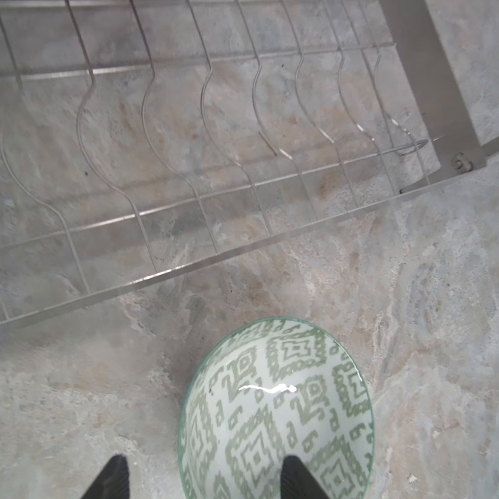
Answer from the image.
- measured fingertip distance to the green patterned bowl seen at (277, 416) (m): 0.14
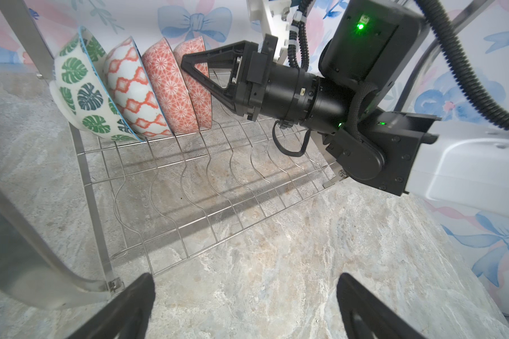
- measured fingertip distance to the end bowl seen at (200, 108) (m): 0.21
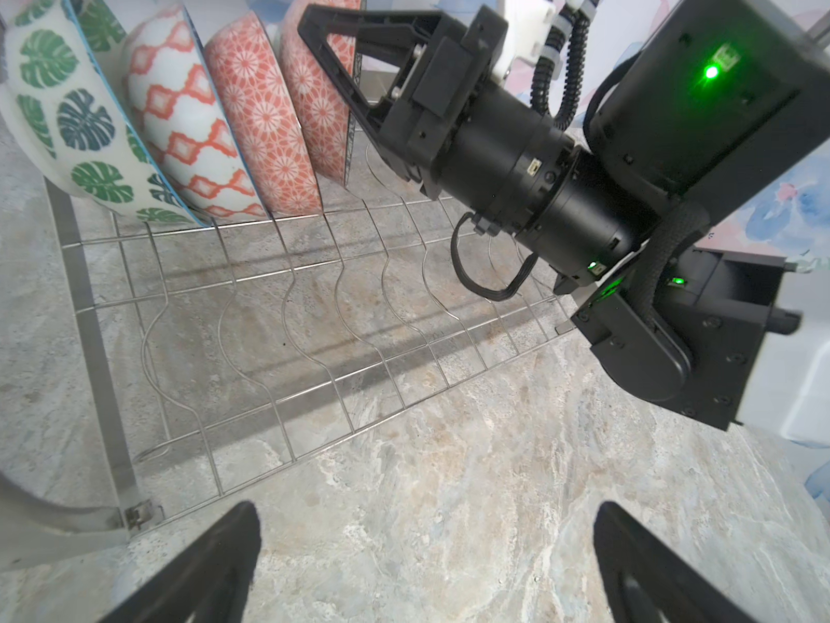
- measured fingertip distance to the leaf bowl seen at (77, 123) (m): 0.22
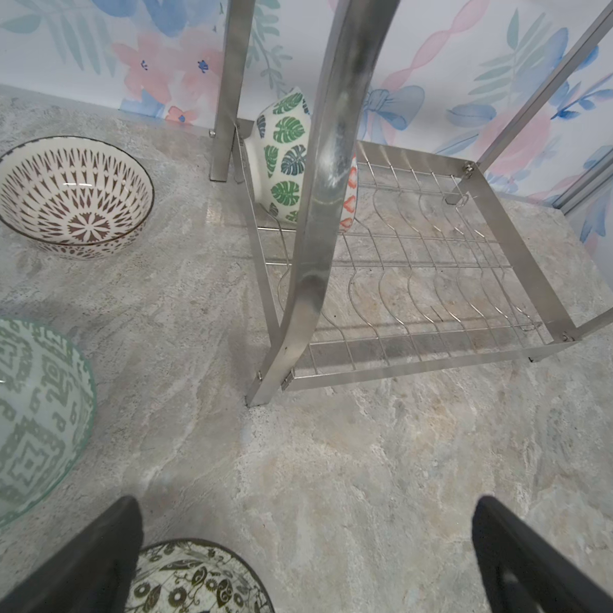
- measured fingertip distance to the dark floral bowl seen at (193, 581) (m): 0.18
